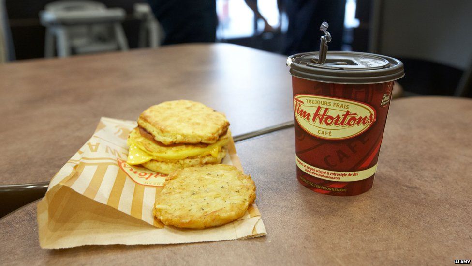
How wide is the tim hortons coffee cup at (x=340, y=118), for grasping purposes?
7.2 centimeters
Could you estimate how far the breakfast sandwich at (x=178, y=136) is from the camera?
41.1 centimeters
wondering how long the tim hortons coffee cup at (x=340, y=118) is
11.3 centimeters
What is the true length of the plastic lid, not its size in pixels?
8.8 centimeters
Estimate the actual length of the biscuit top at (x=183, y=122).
8.3 centimeters
